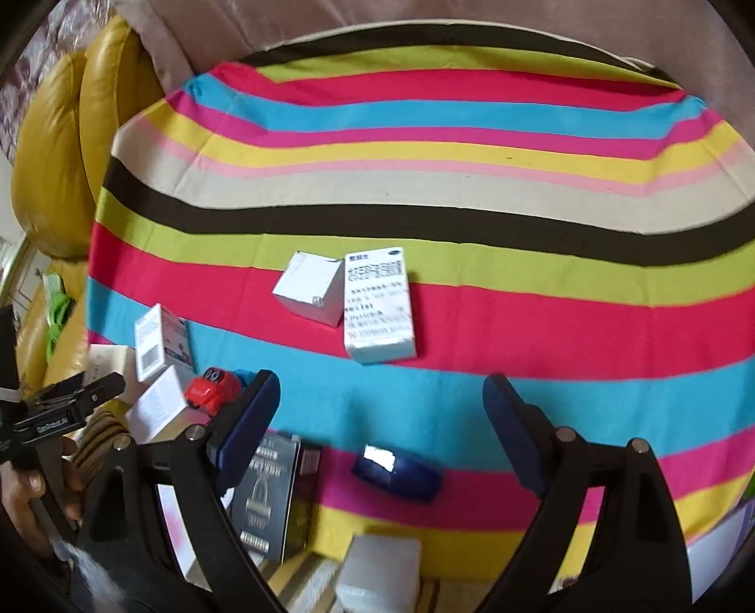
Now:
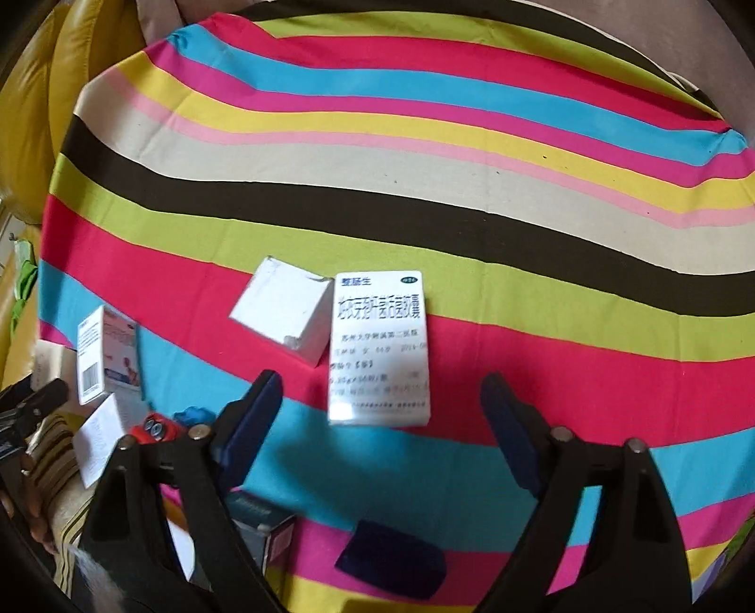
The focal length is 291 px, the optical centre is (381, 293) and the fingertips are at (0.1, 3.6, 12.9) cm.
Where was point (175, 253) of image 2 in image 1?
[217, 264]
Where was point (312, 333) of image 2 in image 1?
[332, 295]
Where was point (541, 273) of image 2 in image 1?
[505, 246]
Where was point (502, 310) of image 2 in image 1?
[474, 276]
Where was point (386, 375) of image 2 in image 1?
[381, 311]
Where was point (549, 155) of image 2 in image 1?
[514, 155]
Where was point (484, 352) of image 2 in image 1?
[461, 305]
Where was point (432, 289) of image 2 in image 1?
[417, 266]
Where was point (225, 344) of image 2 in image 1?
[266, 322]
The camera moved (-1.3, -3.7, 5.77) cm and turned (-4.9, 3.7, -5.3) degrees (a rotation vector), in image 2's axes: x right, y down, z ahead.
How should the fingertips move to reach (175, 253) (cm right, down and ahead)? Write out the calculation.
Match in image 1: (217, 264)
Lens distortion: large, but it has little effect on this depth
With the camera's turn undone = (217, 264) rotated by (4.9, -3.7, 5.3) degrees = (193, 220)
Shift in y = 220 - 253 = -33 px
Pixels from centre = 220 - 293 = -73 px
Depth = (focal length * move down - pixels from centre * move ahead) / shift = (291 * (-3.7) - (-73) * 5.77) / (-33) = (-1076.7 - (-421.21)) / (-33) = -655.49 / (-33) = 19.9 cm
Right of the camera ≈ -17.4 cm
Down from the camera ≈ -3.4 cm
From the fingertips = (right, down, depth) - fingertips = (-17.4, -3.4, 19.9) - (0.1, 3.6, 12.9) = (-17.5, -7.0, 7.0) cm
Between the fingers? no
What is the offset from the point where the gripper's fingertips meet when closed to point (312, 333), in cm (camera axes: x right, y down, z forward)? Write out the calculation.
Match in image 1: (332, 295)
Lens distortion: small
With the camera's turn undone = (332, 295) rotated by (4.9, -3.7, 5.3) degrees = (313, 264)
Shift in y = 264 - 333 = -69 px
Pixels from centre = 264 - 293 = -29 px
Depth = (focal length * move down - pixels from centre * move ahead) / shift = (291 * (-3.7) - (-29) * 5.77) / (-69) = (-1076.7 - (-167.33)) / (-69) = -909.37 / (-69) = 13.2 cm
Right of the camera = (x - centre x) * depth / focal length = (312 - 381) * 13.2 / 291 = -3.1 cm
Down from the camera = (y - centre y) * depth / focal length = (333 - 293) * 13.2 / 291 = 1.8 cm
From the fingertips = (right, down, depth) - fingertips = (-3.1, 1.8, 13.2) - (0.1, 3.6, 12.9) = (-3.2, -1.8, 0.3) cm
Between the fingers? maybe
